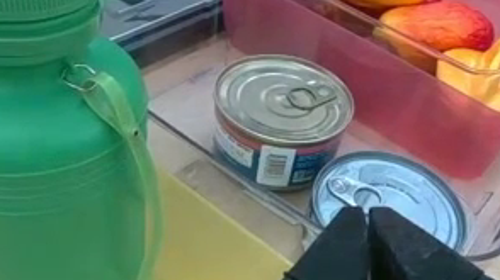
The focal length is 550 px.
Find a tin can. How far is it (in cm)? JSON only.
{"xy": [286, 106], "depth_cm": 33.9}
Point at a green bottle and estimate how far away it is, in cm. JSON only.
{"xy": [21, 114], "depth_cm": 15.5}
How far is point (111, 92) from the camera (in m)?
0.160
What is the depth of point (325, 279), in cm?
7.3
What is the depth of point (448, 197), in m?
0.316
